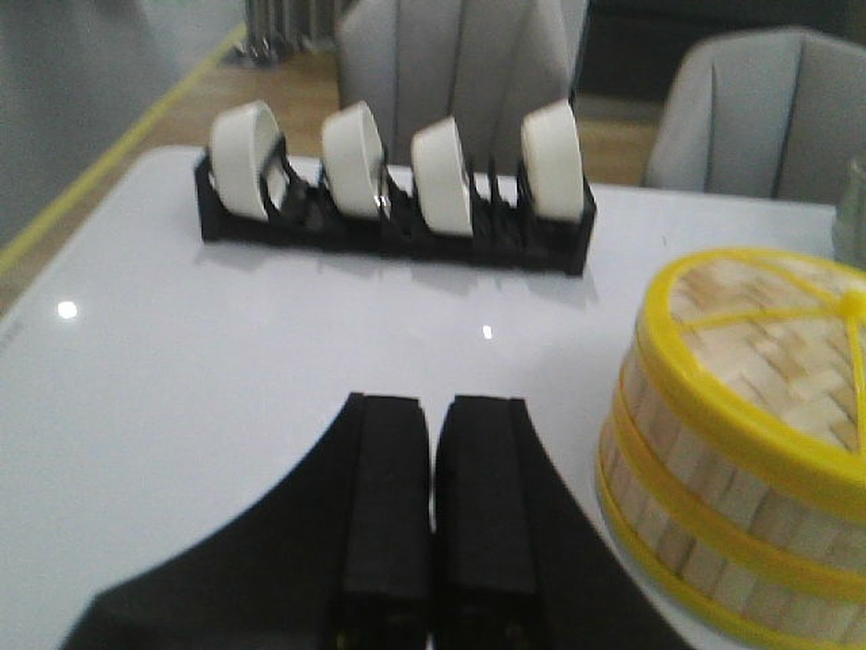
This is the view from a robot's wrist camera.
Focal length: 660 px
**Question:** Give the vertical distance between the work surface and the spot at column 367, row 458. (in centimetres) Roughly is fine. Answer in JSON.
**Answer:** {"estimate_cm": 30}

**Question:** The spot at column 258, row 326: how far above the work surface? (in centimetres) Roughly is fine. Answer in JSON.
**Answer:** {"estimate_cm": 0}

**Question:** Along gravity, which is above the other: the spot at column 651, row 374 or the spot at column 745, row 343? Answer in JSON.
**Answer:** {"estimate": "spot at column 745, row 343"}

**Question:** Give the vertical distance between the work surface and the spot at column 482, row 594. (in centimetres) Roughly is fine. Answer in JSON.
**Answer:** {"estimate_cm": 30}

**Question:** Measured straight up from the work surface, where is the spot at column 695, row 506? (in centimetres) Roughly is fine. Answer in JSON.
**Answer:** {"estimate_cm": 7}

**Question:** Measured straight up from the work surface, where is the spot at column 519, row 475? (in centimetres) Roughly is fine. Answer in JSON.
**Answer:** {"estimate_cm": 30}

